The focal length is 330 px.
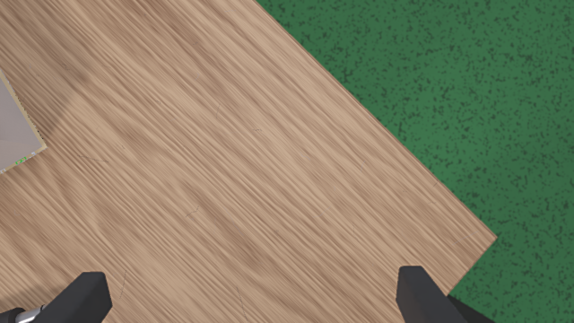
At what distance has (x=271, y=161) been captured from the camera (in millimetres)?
179

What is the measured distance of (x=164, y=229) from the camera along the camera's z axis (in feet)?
0.57

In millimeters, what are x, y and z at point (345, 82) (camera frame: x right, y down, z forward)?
(187, -250, 1065)

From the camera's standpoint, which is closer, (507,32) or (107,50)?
(107,50)

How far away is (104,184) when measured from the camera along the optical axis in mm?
173

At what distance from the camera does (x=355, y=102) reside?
18.4cm

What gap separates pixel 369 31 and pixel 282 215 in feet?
3.42

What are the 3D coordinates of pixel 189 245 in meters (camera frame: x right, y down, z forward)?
(-0.051, 0.044, 0.174)

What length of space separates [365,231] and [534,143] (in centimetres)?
119.6

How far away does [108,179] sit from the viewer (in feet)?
0.57

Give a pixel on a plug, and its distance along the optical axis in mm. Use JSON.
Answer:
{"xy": [20, 315], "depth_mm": 158}

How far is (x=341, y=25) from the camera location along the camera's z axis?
1077 millimetres

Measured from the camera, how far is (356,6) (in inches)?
42.69

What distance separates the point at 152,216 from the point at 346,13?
3.515ft

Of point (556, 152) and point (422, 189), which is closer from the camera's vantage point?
point (422, 189)

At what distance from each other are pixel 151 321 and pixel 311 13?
1.07 m

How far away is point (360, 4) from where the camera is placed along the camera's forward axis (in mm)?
1086
